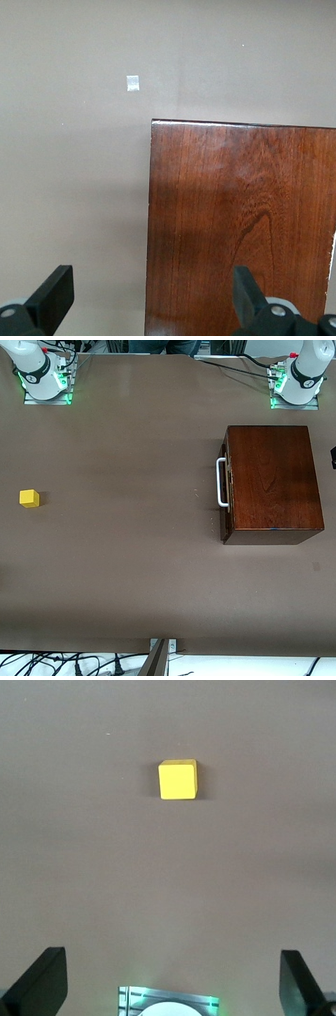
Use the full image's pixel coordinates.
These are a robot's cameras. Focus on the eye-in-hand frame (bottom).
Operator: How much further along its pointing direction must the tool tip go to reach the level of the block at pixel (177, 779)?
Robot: 364 millimeters
